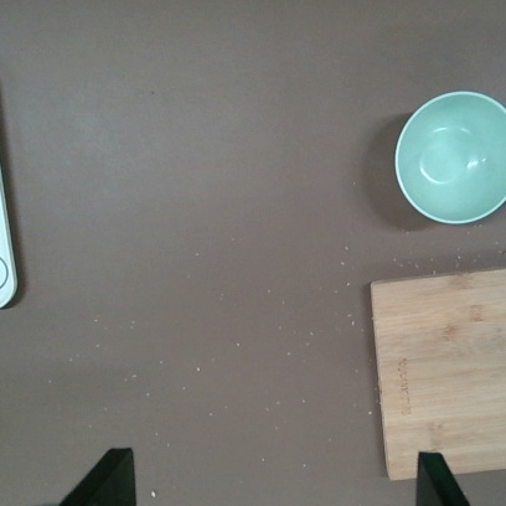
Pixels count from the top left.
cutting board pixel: (x=483, y=361)
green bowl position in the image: (x=459, y=159)
